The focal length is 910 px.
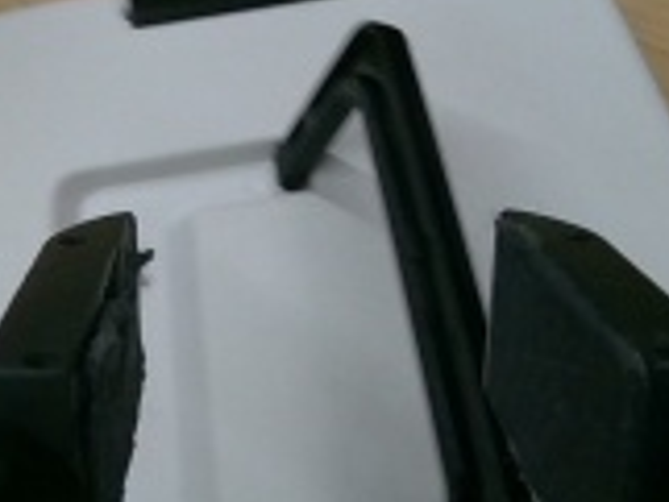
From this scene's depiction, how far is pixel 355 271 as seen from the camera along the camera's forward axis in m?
0.193

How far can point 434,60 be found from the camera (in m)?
0.222

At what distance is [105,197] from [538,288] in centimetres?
14.0

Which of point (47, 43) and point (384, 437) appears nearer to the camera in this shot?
point (384, 437)

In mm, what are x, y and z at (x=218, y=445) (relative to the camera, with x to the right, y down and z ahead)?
(-23, 39, 179)

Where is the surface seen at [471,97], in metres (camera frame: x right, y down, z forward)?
(0.032, -0.036, 0.216)

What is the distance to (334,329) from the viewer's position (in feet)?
0.614

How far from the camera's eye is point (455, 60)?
222 millimetres

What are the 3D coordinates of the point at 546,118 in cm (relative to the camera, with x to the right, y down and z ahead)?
(4.8, -3.1, 21.4)

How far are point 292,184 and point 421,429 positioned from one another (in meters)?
0.062

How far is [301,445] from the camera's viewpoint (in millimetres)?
178

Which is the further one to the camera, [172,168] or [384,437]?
[172,168]

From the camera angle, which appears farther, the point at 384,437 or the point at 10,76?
the point at 10,76

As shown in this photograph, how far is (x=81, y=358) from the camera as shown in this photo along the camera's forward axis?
73 millimetres

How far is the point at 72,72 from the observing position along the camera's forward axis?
22.2 cm

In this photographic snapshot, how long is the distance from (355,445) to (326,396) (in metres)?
0.011

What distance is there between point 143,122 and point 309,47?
45 millimetres

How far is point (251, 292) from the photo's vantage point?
0.627 ft

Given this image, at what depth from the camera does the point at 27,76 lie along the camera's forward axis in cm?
22.3
